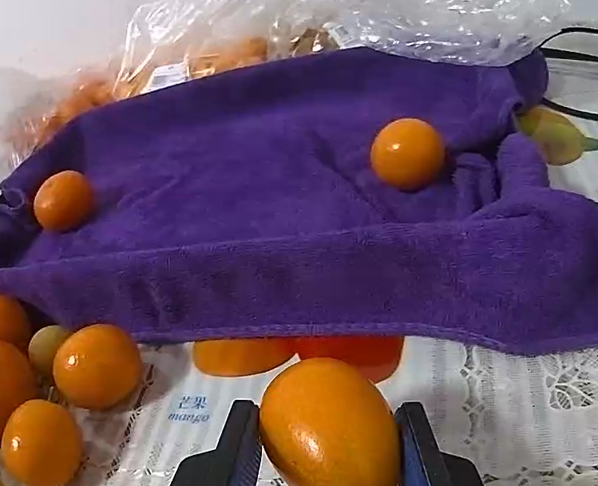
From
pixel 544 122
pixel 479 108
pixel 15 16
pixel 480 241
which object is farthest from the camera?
pixel 15 16

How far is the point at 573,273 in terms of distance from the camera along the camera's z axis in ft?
0.44

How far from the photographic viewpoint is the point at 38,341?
189mm

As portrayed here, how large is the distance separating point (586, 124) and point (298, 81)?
19.1cm

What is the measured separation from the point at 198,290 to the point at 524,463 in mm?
127

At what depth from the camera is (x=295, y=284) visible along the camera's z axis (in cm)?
16.9

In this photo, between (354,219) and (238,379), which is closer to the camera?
(238,379)

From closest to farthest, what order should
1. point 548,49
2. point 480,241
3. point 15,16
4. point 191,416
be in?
point 480,241 → point 191,416 → point 548,49 → point 15,16

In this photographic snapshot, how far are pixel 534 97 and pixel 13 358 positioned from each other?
30.6cm

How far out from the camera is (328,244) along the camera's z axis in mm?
159

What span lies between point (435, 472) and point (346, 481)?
0.02 metres

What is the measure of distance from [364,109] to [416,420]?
24.2cm

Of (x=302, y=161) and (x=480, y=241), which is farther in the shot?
(x=302, y=161)

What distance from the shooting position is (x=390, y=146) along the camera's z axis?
0.706 ft

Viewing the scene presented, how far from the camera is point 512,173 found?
0.17m

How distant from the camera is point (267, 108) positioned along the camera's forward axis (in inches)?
13.41

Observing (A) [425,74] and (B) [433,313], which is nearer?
(B) [433,313]

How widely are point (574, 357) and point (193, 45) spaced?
0.41 metres

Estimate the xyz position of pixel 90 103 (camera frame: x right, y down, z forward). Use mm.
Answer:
(-222, -152, 479)

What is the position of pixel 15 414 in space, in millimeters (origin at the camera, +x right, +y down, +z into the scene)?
(-104, 59, 150)

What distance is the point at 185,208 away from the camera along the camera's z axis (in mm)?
270

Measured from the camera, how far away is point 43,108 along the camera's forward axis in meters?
0.44

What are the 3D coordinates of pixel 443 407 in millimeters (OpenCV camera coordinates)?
(44, 50, 141)
